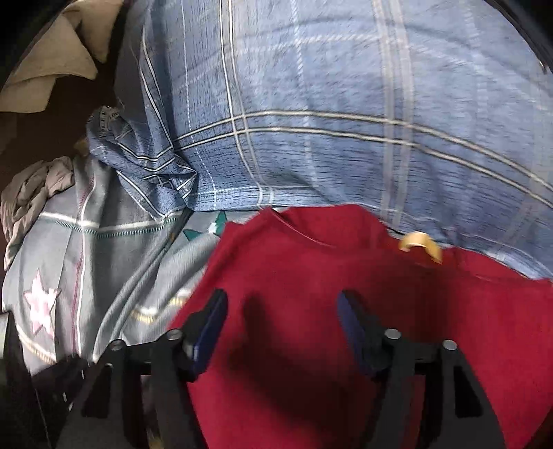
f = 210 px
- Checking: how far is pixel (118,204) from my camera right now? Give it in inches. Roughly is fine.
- approx. 10 in
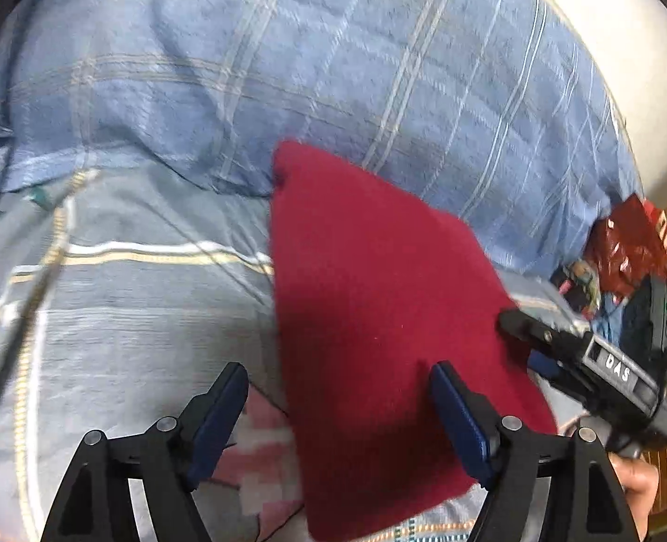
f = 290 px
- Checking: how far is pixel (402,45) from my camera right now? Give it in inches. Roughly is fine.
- approx. 9 in
